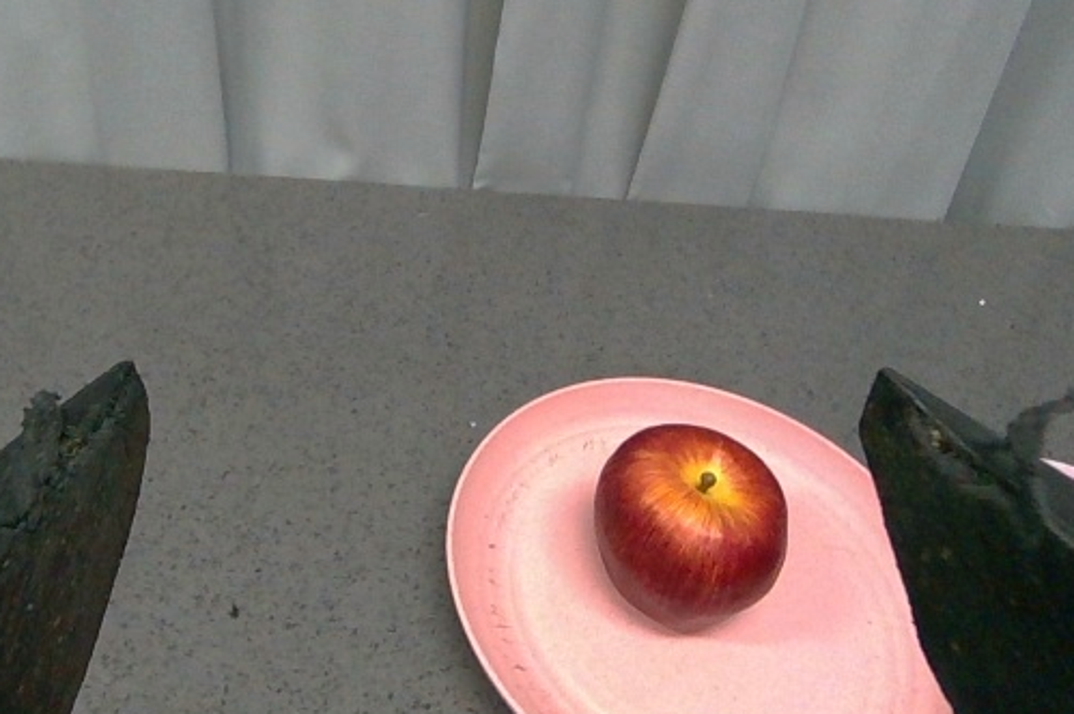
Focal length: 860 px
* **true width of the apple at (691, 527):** 7.7 cm
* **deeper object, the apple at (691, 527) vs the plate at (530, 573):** The plate
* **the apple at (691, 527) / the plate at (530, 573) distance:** 8.6 cm
